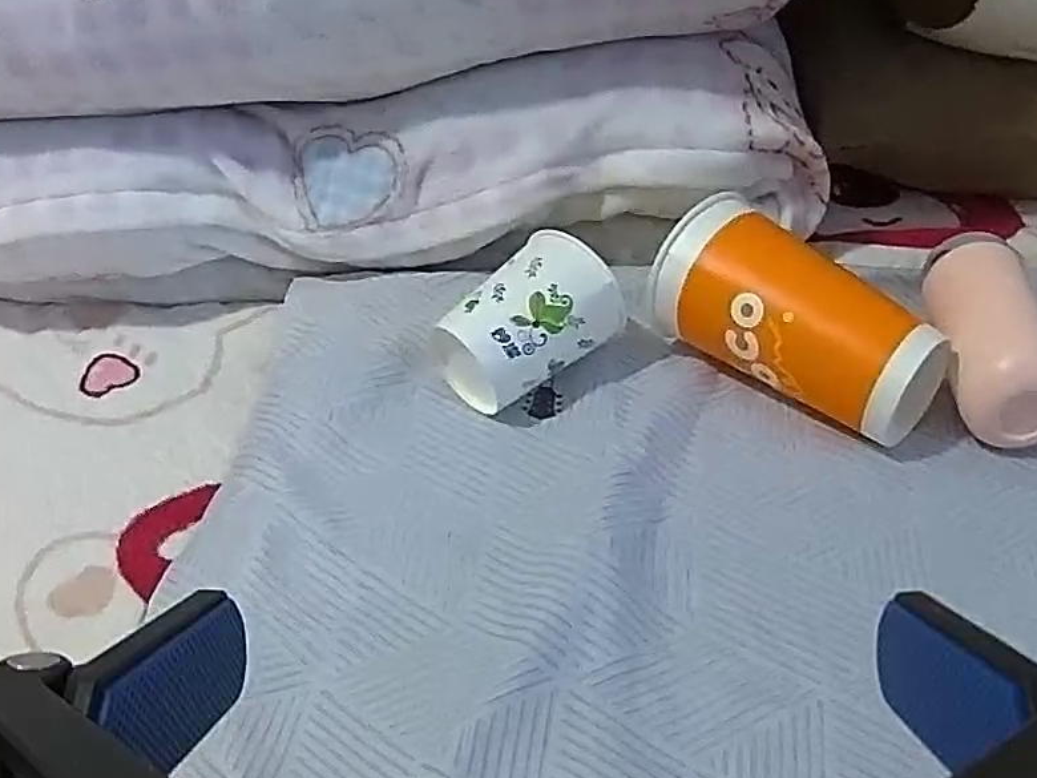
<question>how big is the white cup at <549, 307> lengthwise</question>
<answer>About 3.8 inches, I think.</answer>
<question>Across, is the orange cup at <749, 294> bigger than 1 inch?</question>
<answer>yes</answer>
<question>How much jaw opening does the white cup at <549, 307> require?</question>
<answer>Just about 2.2 inches.</answer>
